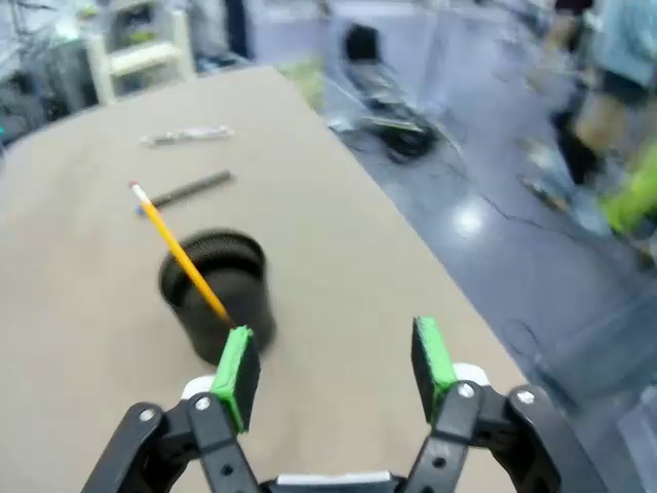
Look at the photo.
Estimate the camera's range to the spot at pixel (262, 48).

2.956 m

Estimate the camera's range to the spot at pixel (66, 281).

0.355 m

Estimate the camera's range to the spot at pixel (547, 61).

2.701 m

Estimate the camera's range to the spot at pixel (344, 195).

0.458 m

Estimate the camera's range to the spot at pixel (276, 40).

3.239 m

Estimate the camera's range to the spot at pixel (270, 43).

3.122 m

